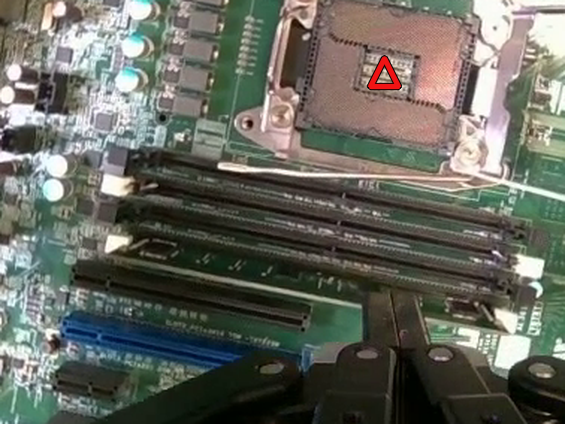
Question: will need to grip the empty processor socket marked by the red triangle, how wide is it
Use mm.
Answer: Approximately 58 mm

